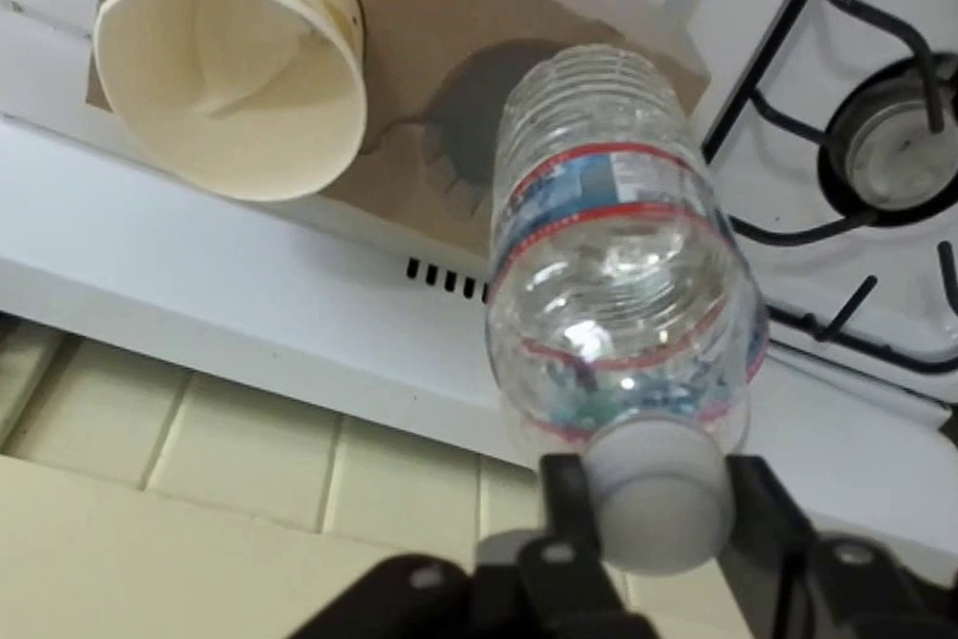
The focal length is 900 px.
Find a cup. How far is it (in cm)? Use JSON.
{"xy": [229, 53], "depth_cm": 33.0}
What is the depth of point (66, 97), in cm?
41.9
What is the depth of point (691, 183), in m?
0.21
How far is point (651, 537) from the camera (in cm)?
15.7
